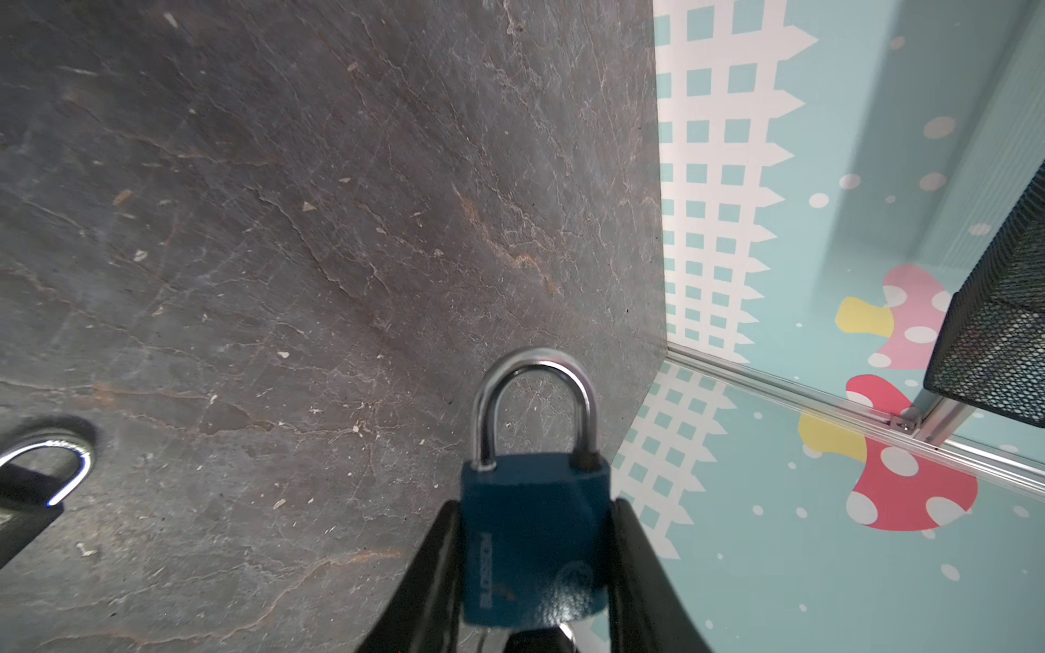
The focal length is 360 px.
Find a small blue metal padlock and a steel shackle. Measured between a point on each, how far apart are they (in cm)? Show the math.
Small blue metal padlock: pixel (535, 499), depth ≈ 8.4 cm
Steel shackle: pixel (491, 388), depth ≈ 9.1 cm
Difference across the image ≈ 2.5 cm
Depth difference = 9.1 - 8.4 = 0.7 cm
Straight-line distance = √(difference across the image² + depth difference²) = √(2.5² + 0.7²) = 2.6 cm
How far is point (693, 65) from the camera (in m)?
0.462
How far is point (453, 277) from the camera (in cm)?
28.1
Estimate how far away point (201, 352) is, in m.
0.173
